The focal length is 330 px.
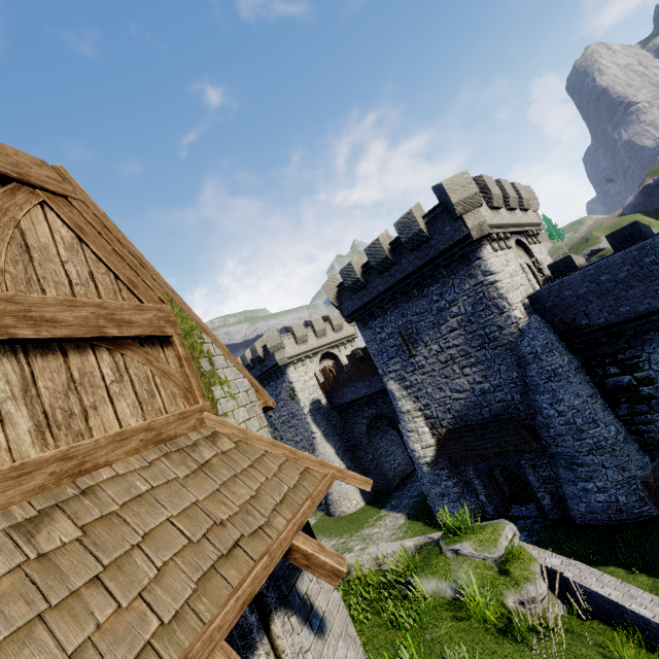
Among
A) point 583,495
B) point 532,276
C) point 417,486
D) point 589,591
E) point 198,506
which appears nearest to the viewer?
point 198,506

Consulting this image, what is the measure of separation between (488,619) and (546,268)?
62.4 ft

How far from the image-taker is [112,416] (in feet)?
9.42

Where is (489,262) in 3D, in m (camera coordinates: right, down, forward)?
(7.78, -3.28, 16.00)

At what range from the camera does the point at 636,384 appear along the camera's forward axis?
14414 millimetres

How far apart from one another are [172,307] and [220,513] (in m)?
2.44

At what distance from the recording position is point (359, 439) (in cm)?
3041

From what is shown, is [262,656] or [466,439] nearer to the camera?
[262,656]

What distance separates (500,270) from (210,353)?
1567 centimetres

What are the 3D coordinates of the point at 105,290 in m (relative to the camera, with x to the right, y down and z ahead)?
(-2.31, -0.40, 3.40)

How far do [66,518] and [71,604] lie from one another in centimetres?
52

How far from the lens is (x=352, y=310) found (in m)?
22.2

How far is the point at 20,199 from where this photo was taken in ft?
9.86

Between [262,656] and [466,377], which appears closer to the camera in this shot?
[262,656]

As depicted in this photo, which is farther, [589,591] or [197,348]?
[589,591]

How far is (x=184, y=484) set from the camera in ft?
9.16

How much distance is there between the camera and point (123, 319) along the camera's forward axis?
10.9 ft

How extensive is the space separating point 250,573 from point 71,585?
3.46 ft

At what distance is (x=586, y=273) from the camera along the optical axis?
14.3m

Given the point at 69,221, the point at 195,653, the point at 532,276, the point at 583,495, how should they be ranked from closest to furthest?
the point at 195,653, the point at 69,221, the point at 583,495, the point at 532,276

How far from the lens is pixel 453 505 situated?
777 inches

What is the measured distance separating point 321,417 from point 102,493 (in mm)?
28821

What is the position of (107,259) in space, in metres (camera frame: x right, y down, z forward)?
(-2.39, -0.75, 3.55)
